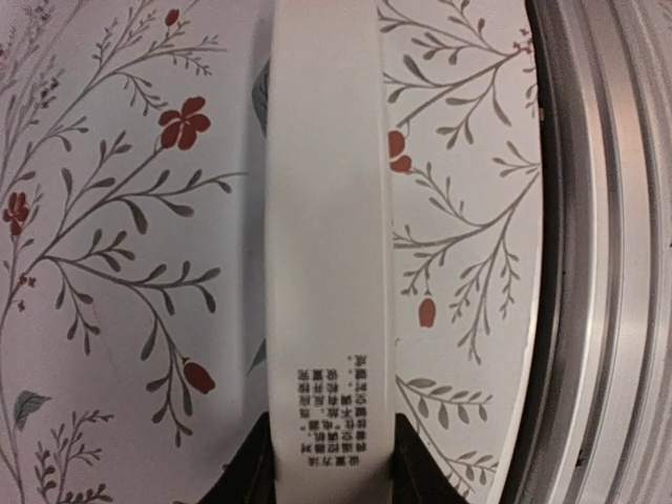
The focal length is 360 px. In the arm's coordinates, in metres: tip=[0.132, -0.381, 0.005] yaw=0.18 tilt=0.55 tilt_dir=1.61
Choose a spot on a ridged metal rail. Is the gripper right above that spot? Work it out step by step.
Ridged metal rail: at (599, 252)
Spot straight below the gripper: (334, 428)
Error right in the picture ≈ 0.099 m
Error up in the picture ≈ 0.051 m
Picture right, in the arm's axes = (cos(yaw), sin(yaw)) = (cos(0.18), sin(0.18)) = (0.984, 0.179)
Picture up, in the arm's axes = (-sin(yaw), cos(yaw)) = (-0.179, 0.984)
Move = error right · picture right + error up · picture up = 0.099 · (0.984, 0.179) + 0.051 · (-0.179, 0.984) = (0.088, 0.068) m
Goal = tip + move = (0.132, -0.381) + (0.088, 0.068) = (0.220, -0.313) m
Length of the move = √(0.088² + 0.068²) = 0.111 m
Lined up (within 0.02 m)? 0.111 ≥ 0.02, so no
